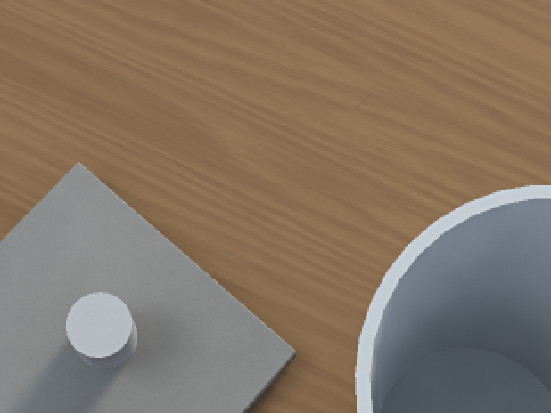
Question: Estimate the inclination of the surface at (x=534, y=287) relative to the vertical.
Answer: 7°

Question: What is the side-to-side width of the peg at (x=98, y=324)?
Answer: 18 mm

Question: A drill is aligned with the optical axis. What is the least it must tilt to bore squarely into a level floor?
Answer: 17°

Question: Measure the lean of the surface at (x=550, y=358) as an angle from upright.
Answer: 7°

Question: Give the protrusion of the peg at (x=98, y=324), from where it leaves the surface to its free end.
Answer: 21 mm

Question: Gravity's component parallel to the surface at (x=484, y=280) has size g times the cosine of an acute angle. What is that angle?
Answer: 7°

